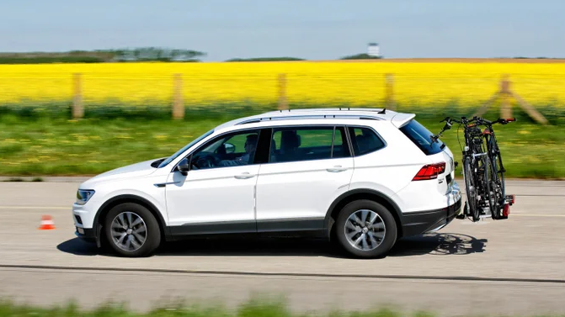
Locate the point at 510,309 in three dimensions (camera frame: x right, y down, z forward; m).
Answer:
(1.91, 1.27, 7.50)

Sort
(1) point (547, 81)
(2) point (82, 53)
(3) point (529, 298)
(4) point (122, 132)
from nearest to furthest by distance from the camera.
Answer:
(3) point (529, 298), (4) point (122, 132), (1) point (547, 81), (2) point (82, 53)

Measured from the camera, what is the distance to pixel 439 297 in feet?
26.4

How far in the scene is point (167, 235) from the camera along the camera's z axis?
33.4 ft

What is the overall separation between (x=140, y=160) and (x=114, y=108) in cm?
749

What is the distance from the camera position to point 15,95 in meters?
32.9

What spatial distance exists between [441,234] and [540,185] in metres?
5.33

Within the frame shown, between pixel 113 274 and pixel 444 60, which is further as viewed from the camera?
pixel 444 60

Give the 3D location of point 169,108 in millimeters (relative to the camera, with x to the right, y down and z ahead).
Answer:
(-3416, -1530, 27029)

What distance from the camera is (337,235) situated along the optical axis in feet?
32.4

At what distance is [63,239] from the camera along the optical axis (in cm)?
1154

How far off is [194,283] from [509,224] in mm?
5030

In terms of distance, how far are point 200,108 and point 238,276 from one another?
59.0 ft

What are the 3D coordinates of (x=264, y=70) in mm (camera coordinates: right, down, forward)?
(-833, -4164, 42044)

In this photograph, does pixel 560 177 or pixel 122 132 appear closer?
pixel 560 177

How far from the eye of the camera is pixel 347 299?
26.3 ft

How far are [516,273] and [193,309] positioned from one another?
3683mm

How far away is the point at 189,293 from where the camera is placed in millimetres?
8355

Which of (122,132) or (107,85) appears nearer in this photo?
(122,132)

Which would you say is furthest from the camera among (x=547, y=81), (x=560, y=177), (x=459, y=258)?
(x=547, y=81)

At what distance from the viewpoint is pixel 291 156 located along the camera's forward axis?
10.0 metres

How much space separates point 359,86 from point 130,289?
871 inches

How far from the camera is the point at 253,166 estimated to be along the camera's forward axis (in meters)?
10.0
